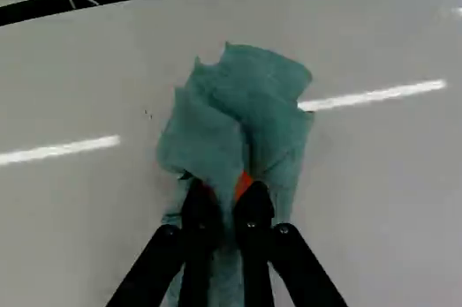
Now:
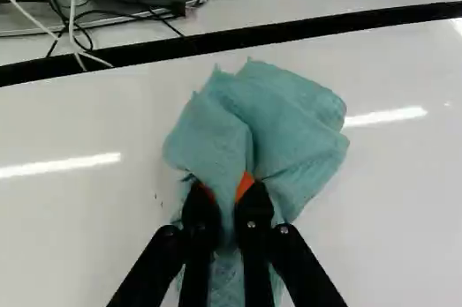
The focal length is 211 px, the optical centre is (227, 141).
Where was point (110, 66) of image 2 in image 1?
[99, 4]
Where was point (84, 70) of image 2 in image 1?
[74, 8]
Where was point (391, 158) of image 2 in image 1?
[357, 74]
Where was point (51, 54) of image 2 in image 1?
out of view
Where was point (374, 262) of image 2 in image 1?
[337, 156]
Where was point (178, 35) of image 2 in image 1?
out of view
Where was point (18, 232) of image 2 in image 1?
[25, 142]
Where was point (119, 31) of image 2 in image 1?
out of view
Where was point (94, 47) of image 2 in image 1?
out of view
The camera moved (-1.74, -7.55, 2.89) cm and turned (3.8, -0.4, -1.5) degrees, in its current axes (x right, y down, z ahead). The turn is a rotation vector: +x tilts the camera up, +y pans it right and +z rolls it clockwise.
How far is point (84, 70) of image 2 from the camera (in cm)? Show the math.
In image 1: (74, 8)
Lens distortion: small
Without the rotation = (74, 8) rotated by (-3.8, 0.4, 1.5) degrees = (85, 24)
Parallax in y = 24 - 70 = -46 px
Pixels from centre = 24 - 141 = -117 px
Depth = (focal length * move down - pixels from centre * move ahead) / parallax = (211 * (-7.55) - (-117) * 2.89) / (-46) = (-1593.05 - (-338.13)) / (-46) = -1254.92 / (-46) = 27.3 cm
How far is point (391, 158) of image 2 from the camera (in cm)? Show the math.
In image 1: (357, 74)
Lens distortion: small
Without the rotation = (357, 74) rotated by (-3.8, 0.4, 1.5) degrees = (358, 92)
Parallax in y = 92 - 158 = -66 px
Pixels from centre = 92 - 141 = -49 px
Depth = (focal length * move down - pixels from centre * move ahead) / parallax = (211 * (-7.55) - (-49) * 2.89) / (-66) = (-1593.05 - (-141.61)) / (-66) = -1451.44 / (-66) = 22.0 cm
